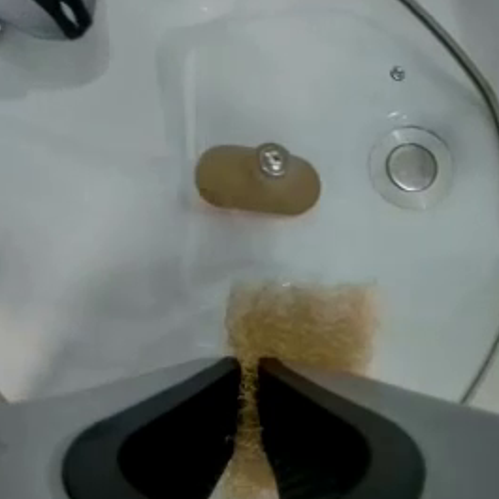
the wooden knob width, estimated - 1.4 in
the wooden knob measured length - 2.7 in
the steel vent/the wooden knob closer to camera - The wooden knob
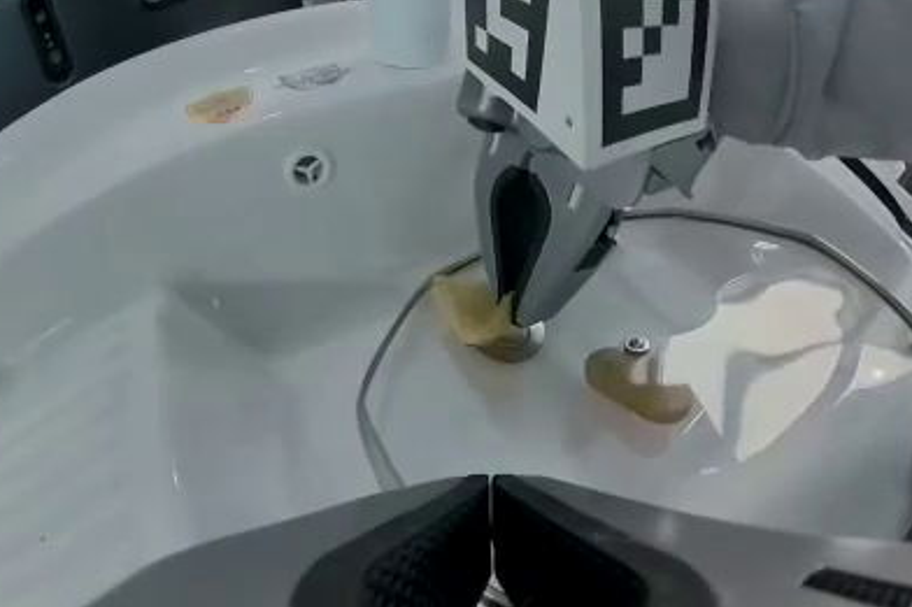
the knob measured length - 2.3 in
